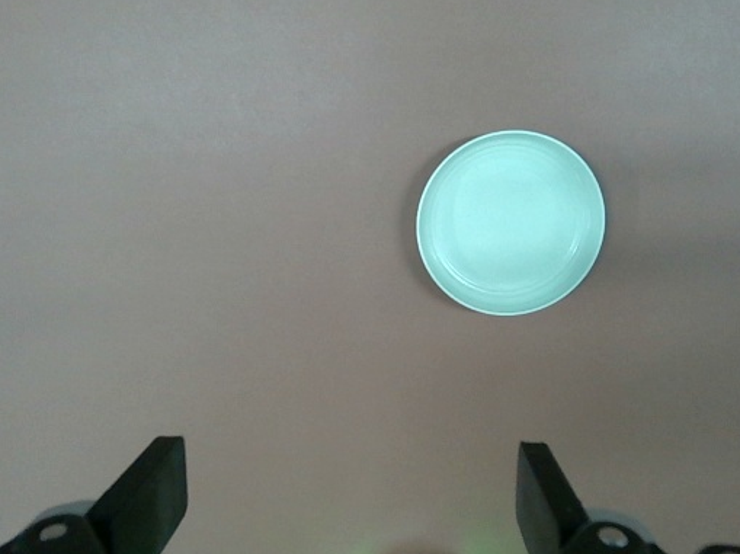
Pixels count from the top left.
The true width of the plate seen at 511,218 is 19.8 cm.
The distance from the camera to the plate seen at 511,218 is 61.7 cm.
